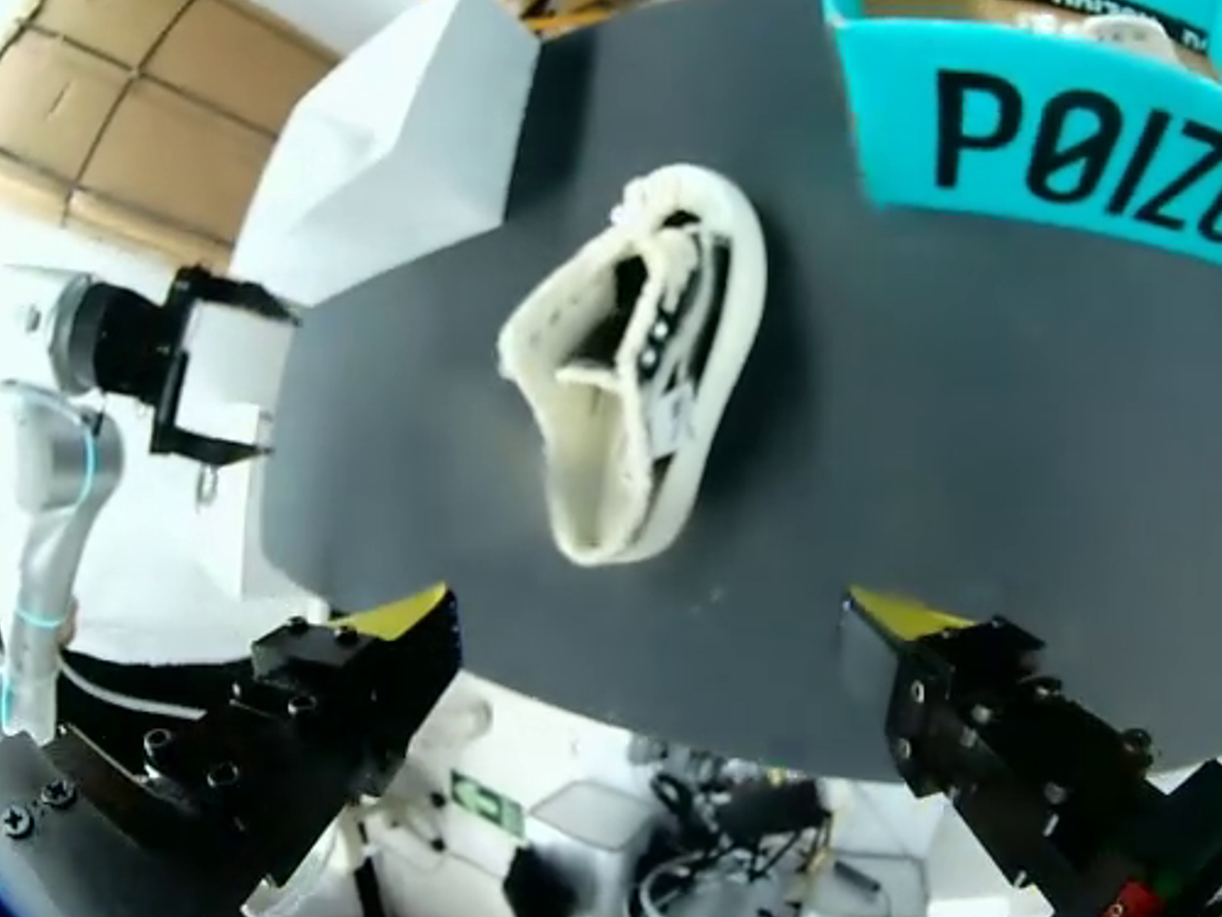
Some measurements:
Would you say the shoe at (626, 350) is wider than 3 inches? Return JSON.

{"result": true}

Is the shoe at (626, 350) farther from the camera than the white box at (392, 162), or is it the other way around? Return JSON.

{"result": "white box"}

what's the real distance the shoebox at (1032, 101) to the shoe at (626, 350)
Measure in inches. Return JSON.

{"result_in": 9.5}

